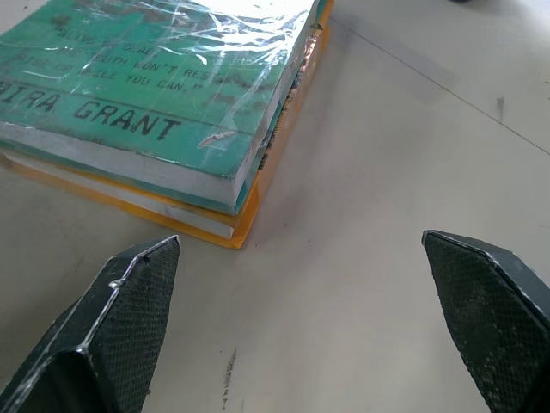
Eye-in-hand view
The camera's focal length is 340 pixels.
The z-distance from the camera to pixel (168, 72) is 0.161 meters.
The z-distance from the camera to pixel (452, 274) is 0.086 meters.
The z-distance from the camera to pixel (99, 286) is 0.068 meters.
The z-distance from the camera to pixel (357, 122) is 0.231 meters.
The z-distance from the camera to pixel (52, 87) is 0.155 meters.
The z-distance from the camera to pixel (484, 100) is 0.260 meters.
